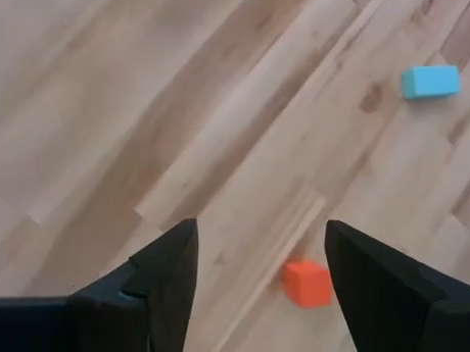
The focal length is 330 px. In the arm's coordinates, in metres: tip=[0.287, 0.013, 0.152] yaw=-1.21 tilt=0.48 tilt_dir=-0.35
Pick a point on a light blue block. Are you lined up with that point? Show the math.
Light blue block: pixel (427, 81)
Going straight down, the gripper lands at: (187, 204)
Error right in the picture ≈ 0.235 m
Error up in the picture ≈ 0.118 m
Picture right, in the arm's axes = (cos(yaw), sin(yaw)) = (cos(-1.21), sin(-1.21)) = (0.353, -0.936)
Picture up, in the arm's axes = (-sin(yaw), cos(yaw)) = (0.936, 0.353)
Move = error right · picture right + error up · picture up = 0.235 · (0.353, -0.936) + 0.118 · (0.936, 0.353) = (0.193, -0.178) m
Target = tip + move = (0.287, 0.013) + (0.193, -0.178) = (0.480, -0.165) m
Length of the move = √(0.193² + (-0.178)²) = 0.263 m
Lined up (within 0.02 m)? 0.263 ≥ 0.02, so no
